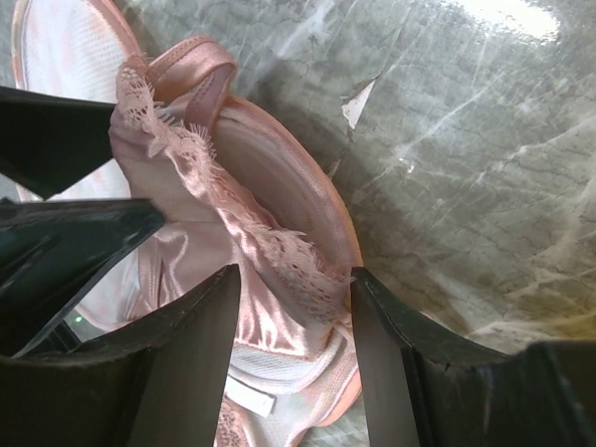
I'd like the distance from the camera to point column 421, row 212. Reply in plain English. Answer: About 16.1 cm.
Could you estimate how far point column 414, row 98 is from the camera? Reply in plain English. Answer: I'd say 14.8 cm.
what depth is point column 528, row 14 at
Reply in plain English. Answer: Close to 11.9 cm.
which is nearer, point column 430, row 388 or point column 61, row 149
Reply in plain English. Answer: Should be point column 430, row 388.
Tell me if point column 445, row 51 is beyond 30 cm from the camera. Answer: no
What distance separates point column 215, row 281 from the camera? Reply in plain English. Answer: About 12.3 cm.
Determine the distance from point column 445, row 51 to point column 61, row 149. Reply in plain English. Answer: Around 18.1 cm.
